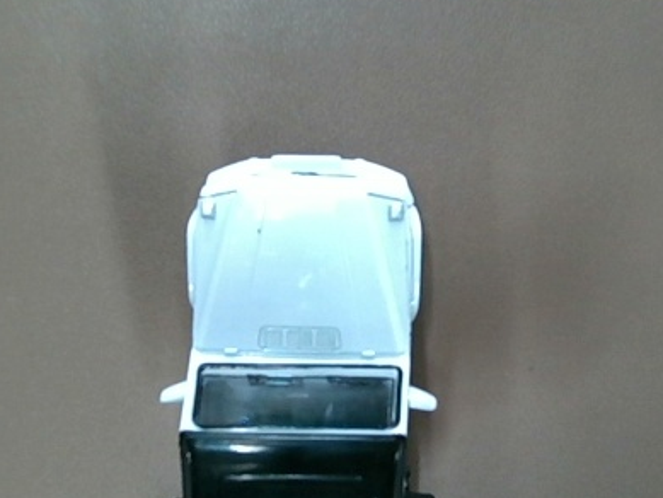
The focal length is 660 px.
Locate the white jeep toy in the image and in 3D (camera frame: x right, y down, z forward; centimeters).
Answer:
(302, 292), at (-0.6, 0.9, 13.0)

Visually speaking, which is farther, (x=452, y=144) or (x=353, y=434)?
(x=452, y=144)

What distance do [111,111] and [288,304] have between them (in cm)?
7.0

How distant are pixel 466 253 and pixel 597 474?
0.069 metres

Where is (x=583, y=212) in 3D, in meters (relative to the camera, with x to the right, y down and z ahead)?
(0.061, -0.009, 0.160)

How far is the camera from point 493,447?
16.9 centimetres

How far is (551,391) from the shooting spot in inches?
6.55

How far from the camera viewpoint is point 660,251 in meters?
0.161

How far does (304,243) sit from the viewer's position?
0.430 ft

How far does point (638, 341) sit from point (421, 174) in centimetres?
6.9

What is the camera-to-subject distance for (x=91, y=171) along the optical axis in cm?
16.3

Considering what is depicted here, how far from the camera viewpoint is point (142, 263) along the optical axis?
16.6 cm

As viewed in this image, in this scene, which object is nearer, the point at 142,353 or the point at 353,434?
the point at 353,434

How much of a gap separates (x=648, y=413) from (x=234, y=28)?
0.462ft

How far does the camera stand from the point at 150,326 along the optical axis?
168 mm

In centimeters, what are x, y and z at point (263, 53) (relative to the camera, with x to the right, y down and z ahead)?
(-1.6, -4.6, 15.8)

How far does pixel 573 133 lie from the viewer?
0.158 m
